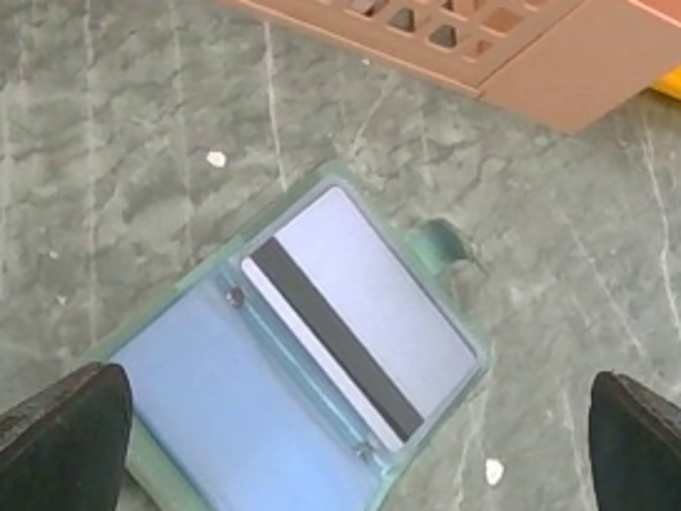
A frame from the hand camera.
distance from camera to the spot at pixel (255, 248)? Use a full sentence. Looking through the camera, the spot at pixel (255, 248) is about 33.8 centimeters away.
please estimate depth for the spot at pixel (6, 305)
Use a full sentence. The spot at pixel (6, 305) has a depth from the camera of 29.9 centimeters.
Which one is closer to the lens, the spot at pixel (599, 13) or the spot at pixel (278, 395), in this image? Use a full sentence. Comparing the spot at pixel (599, 13) and the spot at pixel (278, 395), the smaller distance from the camera belongs to the spot at pixel (278, 395).
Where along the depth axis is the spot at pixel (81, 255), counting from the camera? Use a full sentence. The camera is separated from the spot at pixel (81, 255) by 31.9 centimeters.
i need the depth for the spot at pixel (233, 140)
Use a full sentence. The spot at pixel (233, 140) sits 37.0 centimeters from the camera.
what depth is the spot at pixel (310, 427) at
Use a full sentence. The distance between the camera and the spot at pixel (310, 427) comes out to 32.5 centimeters.
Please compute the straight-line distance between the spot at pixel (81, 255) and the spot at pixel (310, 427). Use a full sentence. As the crow flies, the spot at pixel (81, 255) to the spot at pixel (310, 427) is 9.4 centimeters.
